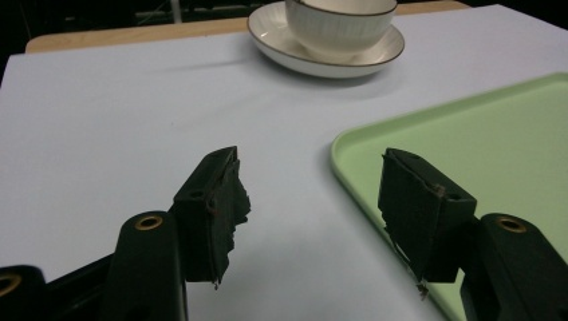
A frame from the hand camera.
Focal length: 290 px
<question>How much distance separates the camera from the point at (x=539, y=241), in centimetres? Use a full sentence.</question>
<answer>Judging by eye, the point at (x=539, y=241) is 6.3 cm from the camera.</answer>
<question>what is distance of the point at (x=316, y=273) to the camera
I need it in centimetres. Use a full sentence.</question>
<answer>From the lens, the point at (x=316, y=273) is about 16.5 cm away.</answer>
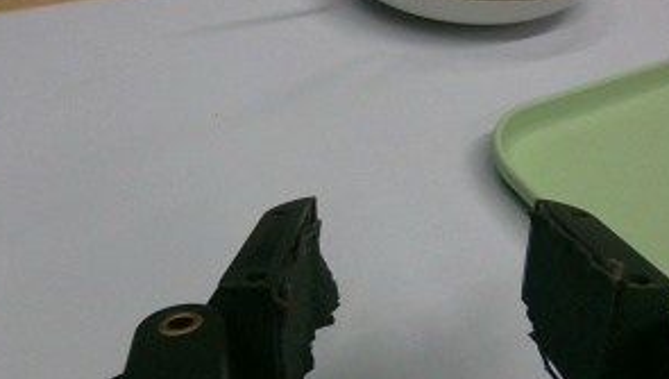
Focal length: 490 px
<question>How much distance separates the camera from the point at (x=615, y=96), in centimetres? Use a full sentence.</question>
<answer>Judging by eye, the point at (x=615, y=96) is 23.8 cm from the camera.</answer>
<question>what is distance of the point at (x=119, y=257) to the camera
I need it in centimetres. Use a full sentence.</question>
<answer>From the lens, the point at (x=119, y=257) is about 18.9 cm away.</answer>
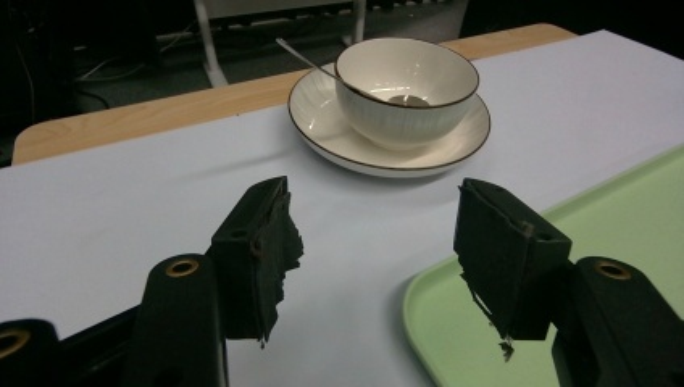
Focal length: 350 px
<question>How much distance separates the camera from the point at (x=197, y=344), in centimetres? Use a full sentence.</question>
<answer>Judging by eye, the point at (x=197, y=344) is 5.2 cm from the camera.</answer>
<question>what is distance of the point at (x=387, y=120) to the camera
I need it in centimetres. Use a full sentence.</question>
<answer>From the lens, the point at (x=387, y=120) is about 25.3 cm away.</answer>
